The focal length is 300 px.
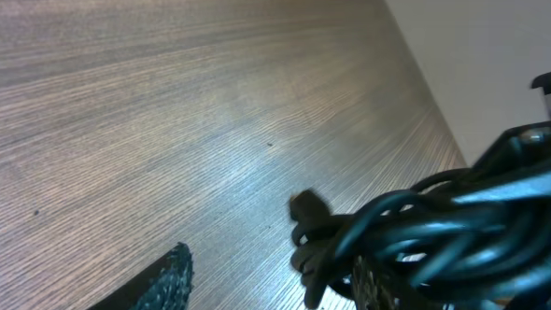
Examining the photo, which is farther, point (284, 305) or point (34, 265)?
point (284, 305)

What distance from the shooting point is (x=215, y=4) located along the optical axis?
1.214 feet

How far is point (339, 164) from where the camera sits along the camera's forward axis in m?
0.435

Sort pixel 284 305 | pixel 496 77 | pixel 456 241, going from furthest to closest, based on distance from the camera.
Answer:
pixel 496 77
pixel 284 305
pixel 456 241

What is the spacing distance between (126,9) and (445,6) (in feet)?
2.192

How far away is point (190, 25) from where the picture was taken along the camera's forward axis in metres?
0.337

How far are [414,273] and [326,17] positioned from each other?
1.705 ft

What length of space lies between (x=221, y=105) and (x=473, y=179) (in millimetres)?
264

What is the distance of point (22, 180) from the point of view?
0.208 metres

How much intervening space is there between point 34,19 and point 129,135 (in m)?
0.116

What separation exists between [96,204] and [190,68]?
166mm

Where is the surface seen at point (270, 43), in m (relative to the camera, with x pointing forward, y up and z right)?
(0.414, 0.153, -0.007)

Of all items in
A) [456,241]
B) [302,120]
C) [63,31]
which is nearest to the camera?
[456,241]

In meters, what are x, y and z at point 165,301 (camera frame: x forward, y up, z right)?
(0.074, -0.036, -0.027)

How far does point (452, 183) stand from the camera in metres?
0.112

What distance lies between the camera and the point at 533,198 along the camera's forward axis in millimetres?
95

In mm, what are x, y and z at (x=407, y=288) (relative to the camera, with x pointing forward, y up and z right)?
(67, -30, 30)

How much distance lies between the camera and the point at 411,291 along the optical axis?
2.60 inches

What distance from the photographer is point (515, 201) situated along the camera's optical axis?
9.6 centimetres

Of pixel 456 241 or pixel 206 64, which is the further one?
pixel 206 64

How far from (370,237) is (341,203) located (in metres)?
0.329

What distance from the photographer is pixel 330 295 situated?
0.355 m

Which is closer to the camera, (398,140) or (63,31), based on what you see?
(63,31)
